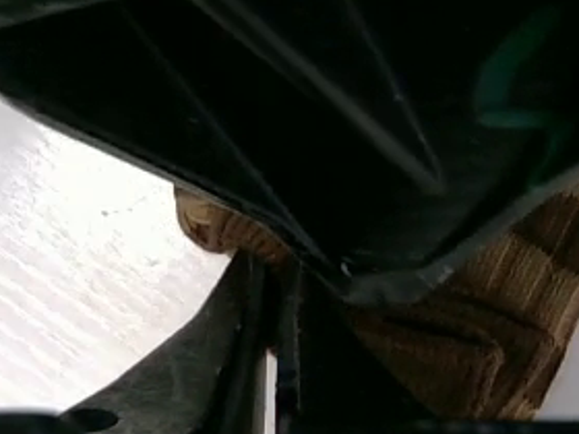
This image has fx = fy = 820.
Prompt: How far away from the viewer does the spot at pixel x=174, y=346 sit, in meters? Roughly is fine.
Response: Depth: 0.10 m.

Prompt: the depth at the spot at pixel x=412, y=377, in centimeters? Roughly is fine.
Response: The spot at pixel x=412, y=377 sits about 14 cm away.

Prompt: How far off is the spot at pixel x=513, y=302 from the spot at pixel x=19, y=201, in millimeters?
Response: About 97 mm.

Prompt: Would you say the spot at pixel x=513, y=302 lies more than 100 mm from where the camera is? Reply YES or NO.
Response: YES

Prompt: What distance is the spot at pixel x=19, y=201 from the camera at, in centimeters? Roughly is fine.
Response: Roughly 16 cm from the viewpoint.

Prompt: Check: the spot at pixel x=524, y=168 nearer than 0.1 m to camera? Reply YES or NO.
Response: YES

